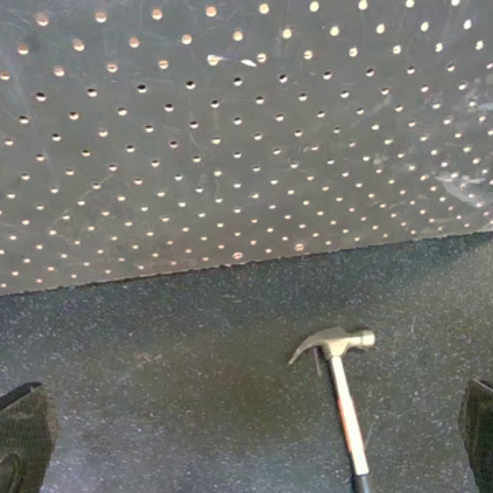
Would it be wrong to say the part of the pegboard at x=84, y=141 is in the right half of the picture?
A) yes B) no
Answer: A
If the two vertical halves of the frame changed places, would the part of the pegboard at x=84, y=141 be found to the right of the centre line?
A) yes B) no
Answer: A
